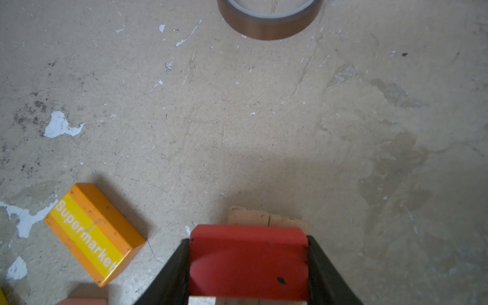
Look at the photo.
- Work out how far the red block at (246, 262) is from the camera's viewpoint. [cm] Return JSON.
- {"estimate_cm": 8.4}
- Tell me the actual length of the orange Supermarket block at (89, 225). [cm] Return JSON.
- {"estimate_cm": 5.9}
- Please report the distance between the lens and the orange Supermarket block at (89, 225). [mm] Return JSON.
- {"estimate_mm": 109}
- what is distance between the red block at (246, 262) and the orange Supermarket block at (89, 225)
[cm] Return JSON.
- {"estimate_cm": 10.3}
